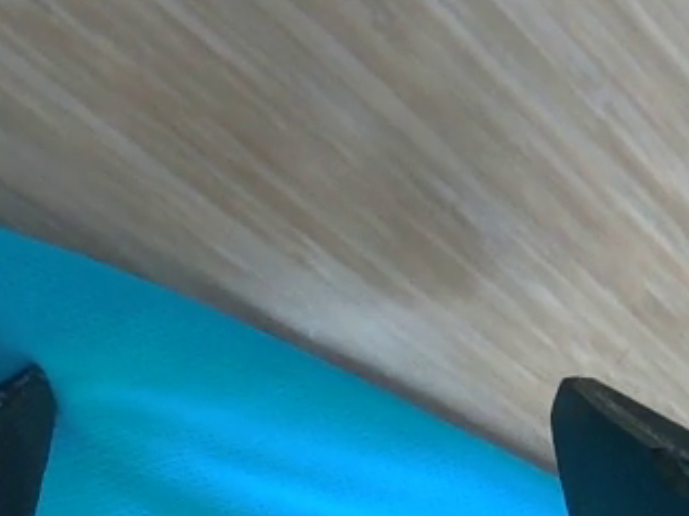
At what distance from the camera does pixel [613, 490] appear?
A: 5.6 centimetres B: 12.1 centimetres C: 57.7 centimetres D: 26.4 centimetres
B: 12.1 centimetres
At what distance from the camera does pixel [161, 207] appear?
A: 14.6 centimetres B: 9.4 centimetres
A: 14.6 centimetres
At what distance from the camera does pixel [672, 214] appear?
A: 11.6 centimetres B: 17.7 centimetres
B: 17.7 centimetres
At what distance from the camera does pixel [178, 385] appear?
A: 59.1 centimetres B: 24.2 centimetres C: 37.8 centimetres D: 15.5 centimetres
D: 15.5 centimetres
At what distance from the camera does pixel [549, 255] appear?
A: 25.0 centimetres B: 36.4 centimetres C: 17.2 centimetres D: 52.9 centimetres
C: 17.2 centimetres
